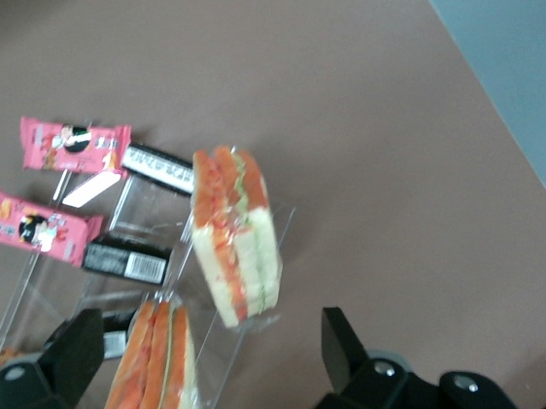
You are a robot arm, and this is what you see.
From the image, the width of the sandwich seen at <233, 236> is estimated at 5 cm.
Tip to tip, the sandwich seen at <233, 236> measures about 14 cm.
